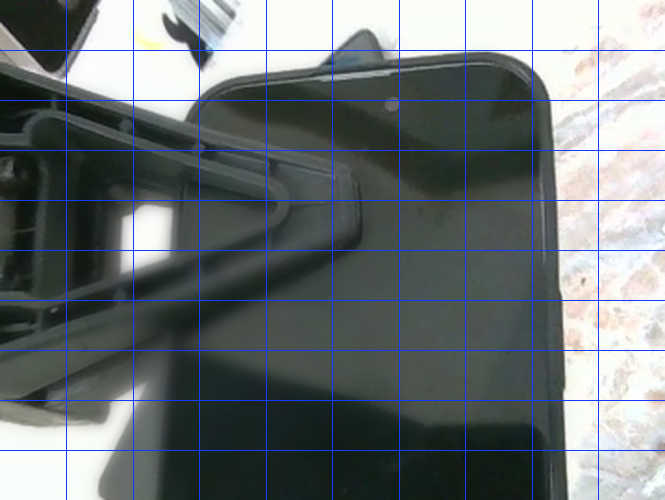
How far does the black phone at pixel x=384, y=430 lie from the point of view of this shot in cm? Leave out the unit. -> 13
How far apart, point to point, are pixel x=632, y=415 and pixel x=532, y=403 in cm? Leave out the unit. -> 14
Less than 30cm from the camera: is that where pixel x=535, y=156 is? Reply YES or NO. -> YES
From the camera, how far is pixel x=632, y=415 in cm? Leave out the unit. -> 24
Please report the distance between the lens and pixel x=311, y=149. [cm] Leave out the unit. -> 15
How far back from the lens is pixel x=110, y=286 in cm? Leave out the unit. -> 13
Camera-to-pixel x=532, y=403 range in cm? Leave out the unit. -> 13
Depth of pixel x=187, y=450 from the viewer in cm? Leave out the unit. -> 13
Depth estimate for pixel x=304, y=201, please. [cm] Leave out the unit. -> 14
